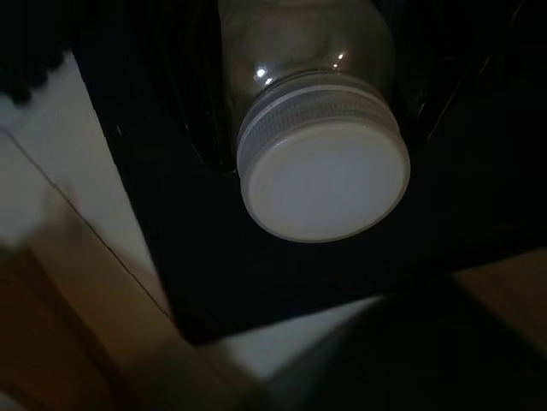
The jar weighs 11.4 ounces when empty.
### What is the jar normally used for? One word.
Storage

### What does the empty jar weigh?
The empty jar weighs 11.4 ounces.

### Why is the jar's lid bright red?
The jar's lid is white, not red.

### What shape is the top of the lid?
Round, like a disc

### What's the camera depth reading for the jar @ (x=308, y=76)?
69 millimetres

